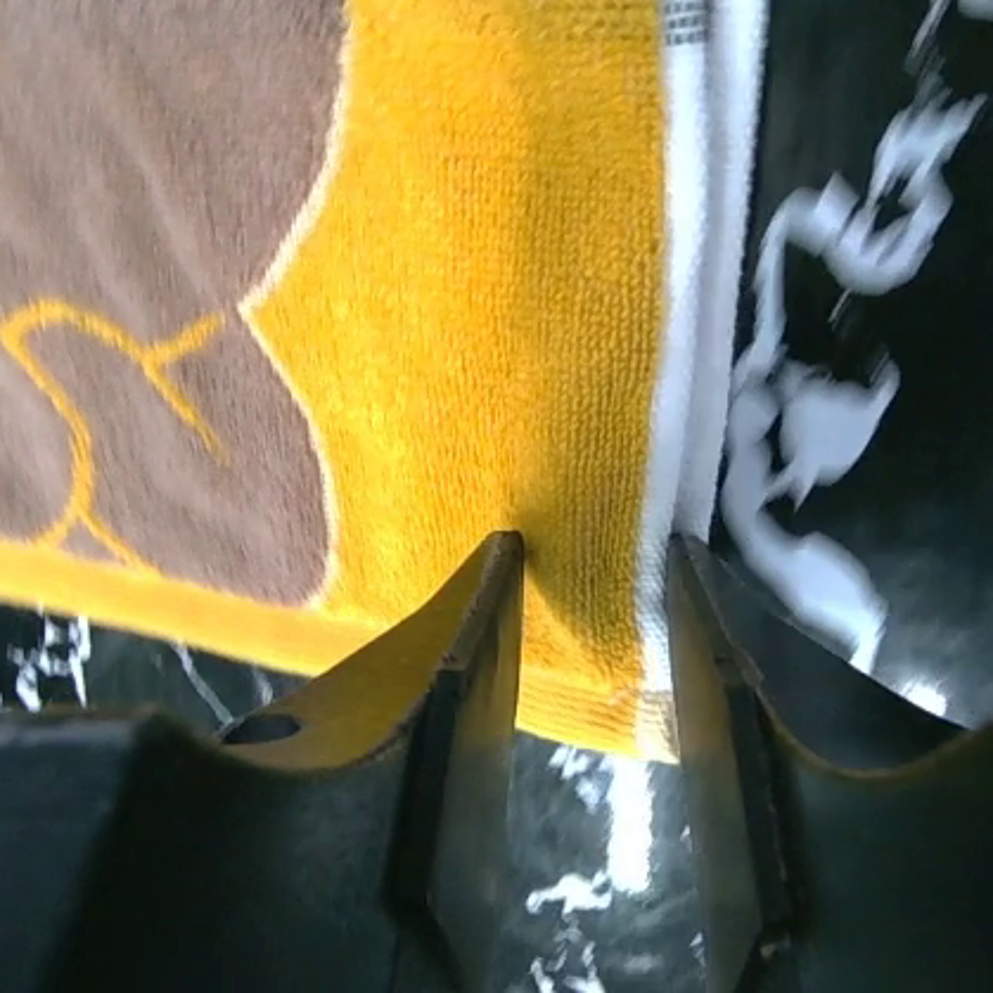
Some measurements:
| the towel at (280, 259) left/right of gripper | Left |
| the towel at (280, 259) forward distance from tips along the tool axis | 3.1 cm |
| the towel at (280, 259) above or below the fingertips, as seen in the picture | Above |
